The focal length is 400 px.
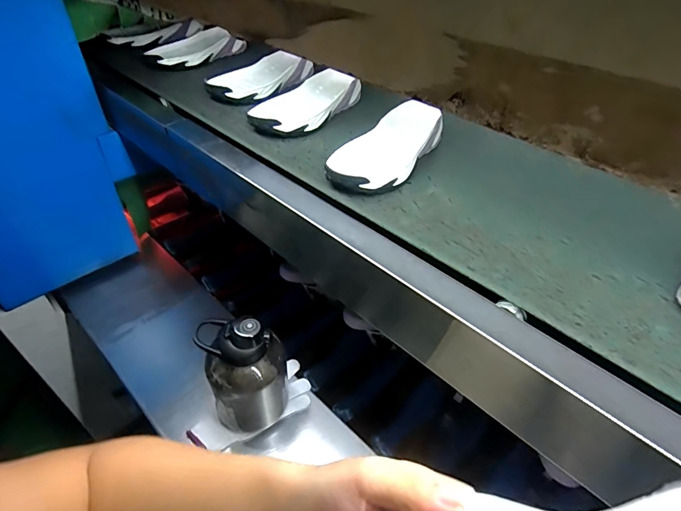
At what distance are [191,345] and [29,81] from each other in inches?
18.63

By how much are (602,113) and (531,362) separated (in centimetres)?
25.1

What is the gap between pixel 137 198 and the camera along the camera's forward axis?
0.795 meters

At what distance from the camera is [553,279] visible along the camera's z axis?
0.386 meters

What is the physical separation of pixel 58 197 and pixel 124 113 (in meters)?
0.312

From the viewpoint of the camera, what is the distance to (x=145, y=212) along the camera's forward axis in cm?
83.6

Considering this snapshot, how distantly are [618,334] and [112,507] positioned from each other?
0.402 meters

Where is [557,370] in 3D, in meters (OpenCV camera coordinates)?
(0.172, 0.091, 0.318)

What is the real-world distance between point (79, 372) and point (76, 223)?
29.2 cm

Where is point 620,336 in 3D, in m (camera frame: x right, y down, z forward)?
(0.237, 0.068, 0.340)

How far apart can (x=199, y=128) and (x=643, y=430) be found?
541 mm

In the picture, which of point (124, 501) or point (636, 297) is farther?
point (636, 297)

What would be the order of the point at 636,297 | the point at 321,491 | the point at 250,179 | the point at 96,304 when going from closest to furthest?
the point at 321,491, the point at 636,297, the point at 250,179, the point at 96,304

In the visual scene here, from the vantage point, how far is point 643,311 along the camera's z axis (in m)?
0.360

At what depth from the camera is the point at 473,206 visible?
0.465 meters

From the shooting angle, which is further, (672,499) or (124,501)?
(124,501)

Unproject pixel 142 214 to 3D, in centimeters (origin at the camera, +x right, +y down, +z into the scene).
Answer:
(-41.2, -8.5, 83.5)

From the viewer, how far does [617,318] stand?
353mm

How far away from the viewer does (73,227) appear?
0.798m

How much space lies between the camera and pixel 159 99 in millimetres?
549

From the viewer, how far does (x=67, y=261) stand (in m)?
0.845

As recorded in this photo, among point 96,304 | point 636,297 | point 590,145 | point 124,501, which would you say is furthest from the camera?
point 96,304

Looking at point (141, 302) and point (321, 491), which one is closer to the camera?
point (321, 491)
